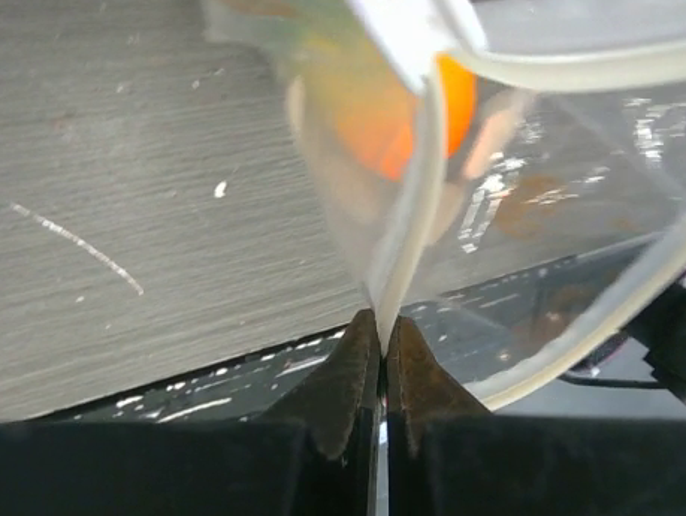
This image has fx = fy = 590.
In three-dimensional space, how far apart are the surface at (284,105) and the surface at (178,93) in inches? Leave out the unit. 2.2
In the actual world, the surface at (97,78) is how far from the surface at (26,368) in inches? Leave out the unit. 6.3
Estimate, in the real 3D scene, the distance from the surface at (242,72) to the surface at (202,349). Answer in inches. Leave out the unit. 6.6
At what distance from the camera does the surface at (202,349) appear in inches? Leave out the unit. 14.5
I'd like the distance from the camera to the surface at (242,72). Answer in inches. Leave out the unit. 11.7
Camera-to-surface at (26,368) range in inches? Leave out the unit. 12.8
